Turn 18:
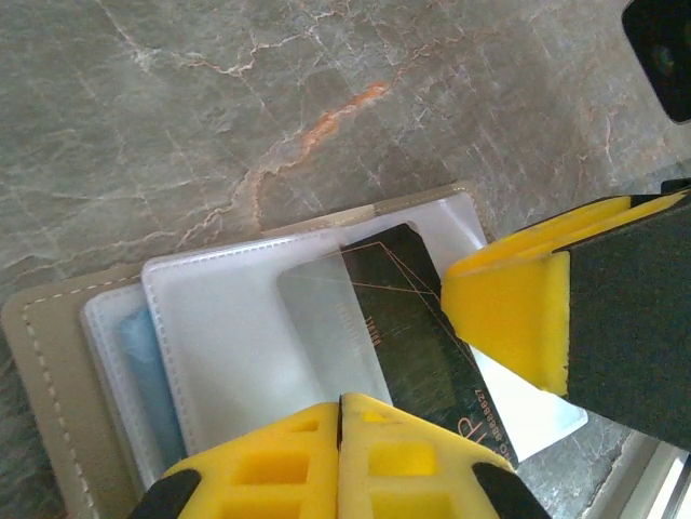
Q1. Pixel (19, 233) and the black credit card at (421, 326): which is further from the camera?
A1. The black credit card at (421, 326).

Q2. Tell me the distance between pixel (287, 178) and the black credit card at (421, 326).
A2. 6.0 centimetres.

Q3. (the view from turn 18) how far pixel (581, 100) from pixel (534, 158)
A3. 9.4 centimetres.

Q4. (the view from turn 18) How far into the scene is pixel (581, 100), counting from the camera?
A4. 27.6 centimetres.

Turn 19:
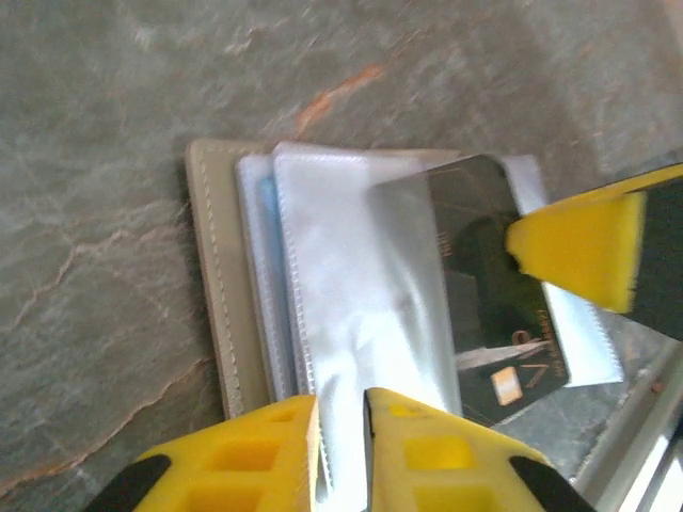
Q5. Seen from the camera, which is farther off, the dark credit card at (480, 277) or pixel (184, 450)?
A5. The dark credit card at (480, 277).

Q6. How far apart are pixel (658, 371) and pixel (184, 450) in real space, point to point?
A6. 29.7 centimetres.

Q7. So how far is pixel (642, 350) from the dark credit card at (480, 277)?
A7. 18.6 centimetres.

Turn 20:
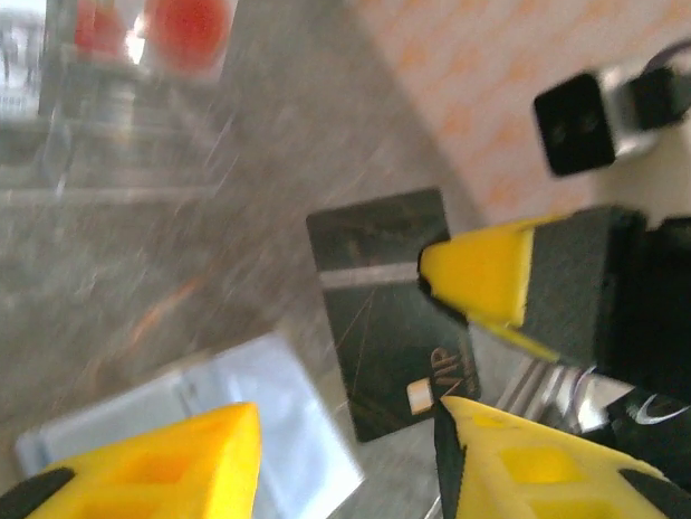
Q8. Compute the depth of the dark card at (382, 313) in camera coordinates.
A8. 15.8 centimetres.

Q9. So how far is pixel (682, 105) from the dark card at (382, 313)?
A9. 14.0 centimetres.

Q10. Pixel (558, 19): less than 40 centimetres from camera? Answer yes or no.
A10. No.

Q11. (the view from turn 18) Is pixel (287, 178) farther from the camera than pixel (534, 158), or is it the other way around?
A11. Pixel (534, 158).

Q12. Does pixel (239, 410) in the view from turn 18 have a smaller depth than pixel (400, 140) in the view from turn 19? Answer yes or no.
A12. Yes.

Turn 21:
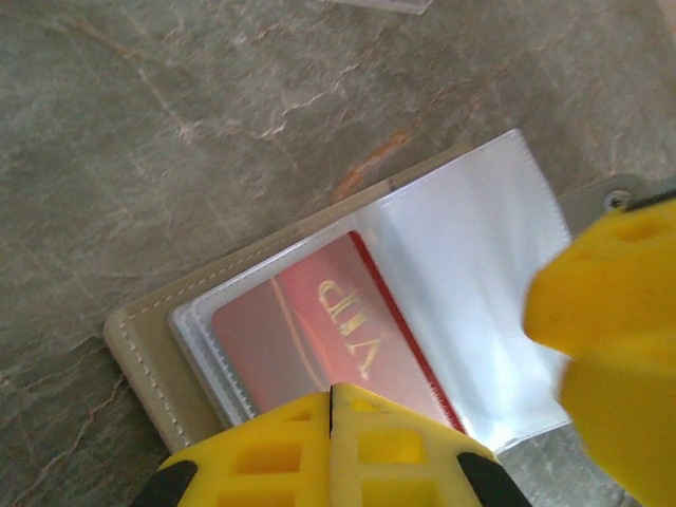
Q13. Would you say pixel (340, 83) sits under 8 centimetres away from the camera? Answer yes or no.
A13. No.

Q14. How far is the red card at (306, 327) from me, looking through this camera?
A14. 11.1 centimetres.

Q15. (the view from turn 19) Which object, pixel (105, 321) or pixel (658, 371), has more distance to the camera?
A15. Pixel (658, 371).

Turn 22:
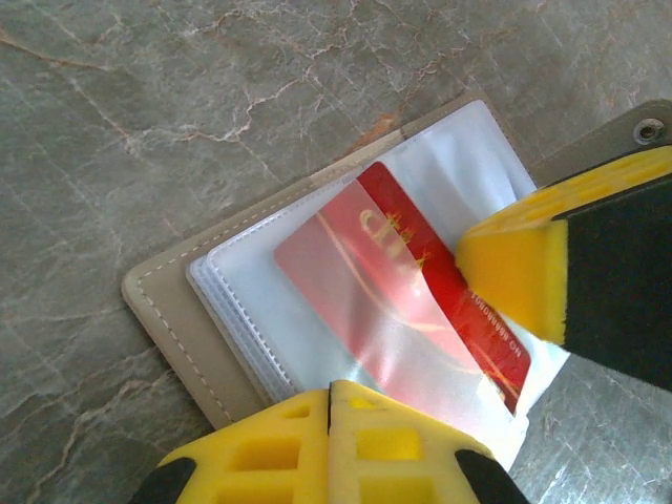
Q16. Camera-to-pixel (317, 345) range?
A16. 10.3 centimetres.

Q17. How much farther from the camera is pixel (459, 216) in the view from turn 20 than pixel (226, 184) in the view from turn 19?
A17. 48.0 centimetres.

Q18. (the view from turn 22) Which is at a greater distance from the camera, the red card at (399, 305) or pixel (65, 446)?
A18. The red card at (399, 305).

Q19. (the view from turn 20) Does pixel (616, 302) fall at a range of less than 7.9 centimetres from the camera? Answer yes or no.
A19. No.

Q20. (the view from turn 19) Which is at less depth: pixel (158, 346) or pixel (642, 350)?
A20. Pixel (158, 346).

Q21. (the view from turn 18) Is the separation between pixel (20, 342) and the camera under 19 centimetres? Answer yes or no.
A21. Yes.

